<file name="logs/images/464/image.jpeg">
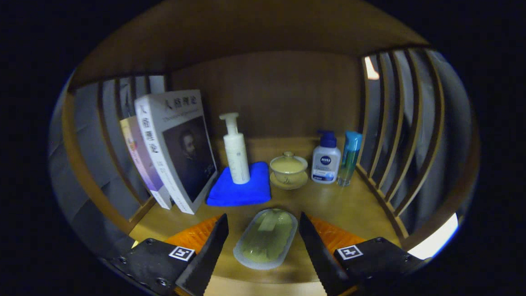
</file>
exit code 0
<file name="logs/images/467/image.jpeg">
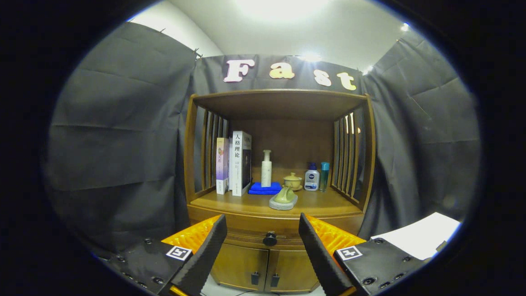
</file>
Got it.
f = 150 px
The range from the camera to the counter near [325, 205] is 398 mm.
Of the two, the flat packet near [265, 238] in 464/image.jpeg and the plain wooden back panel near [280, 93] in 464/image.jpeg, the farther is the plain wooden back panel.
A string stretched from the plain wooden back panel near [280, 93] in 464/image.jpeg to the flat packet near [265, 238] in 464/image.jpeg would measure 335 mm.
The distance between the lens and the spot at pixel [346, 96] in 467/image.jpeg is 365 mm.
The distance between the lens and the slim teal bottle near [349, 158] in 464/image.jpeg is 266 mm.
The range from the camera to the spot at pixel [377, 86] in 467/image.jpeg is 1064 mm.
